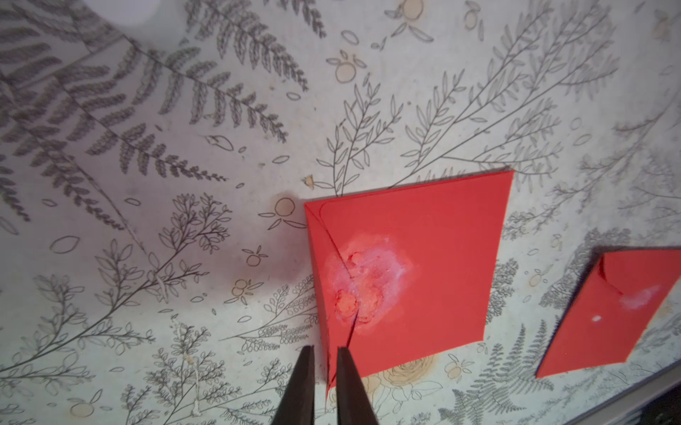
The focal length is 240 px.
Question: Move the end effector until it points at the square red paper envelope seen at (405, 245) — how far in each direction, sideways and vertical?
Answer: right: 3.7 centimetres; up: 2.3 centimetres

Question: Along the gripper's forward direction, how far do the fingertips have left to the square red paper envelope seen at (405, 245)?
Answer: 4.0 centimetres

